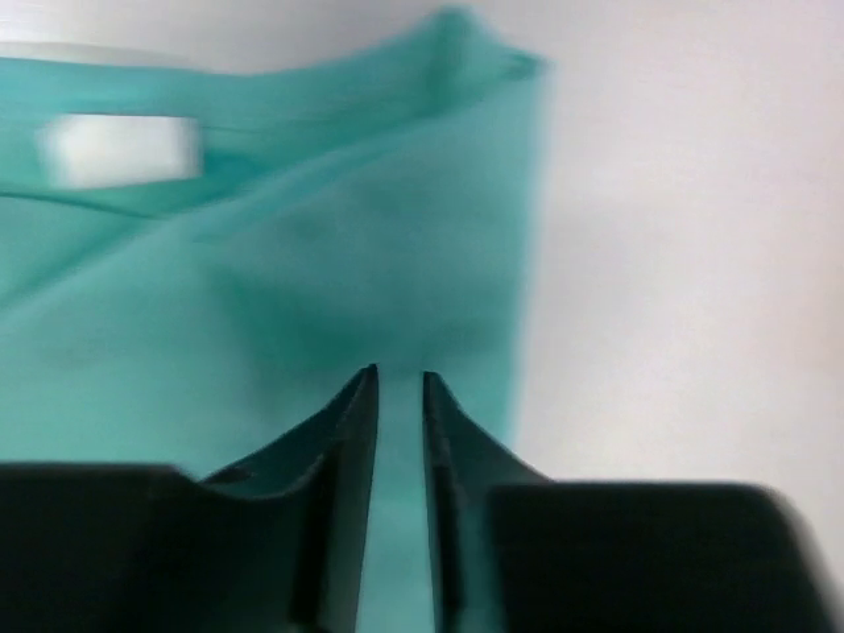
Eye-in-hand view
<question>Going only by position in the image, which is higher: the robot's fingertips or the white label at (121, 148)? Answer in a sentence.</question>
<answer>The white label at (121, 148) is higher in the image.</answer>
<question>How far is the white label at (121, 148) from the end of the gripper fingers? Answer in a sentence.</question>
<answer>From the fingertips, the distance to the white label at (121, 148) comes to 9.3 cm.</answer>
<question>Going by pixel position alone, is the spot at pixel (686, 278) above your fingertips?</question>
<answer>Yes.</answer>
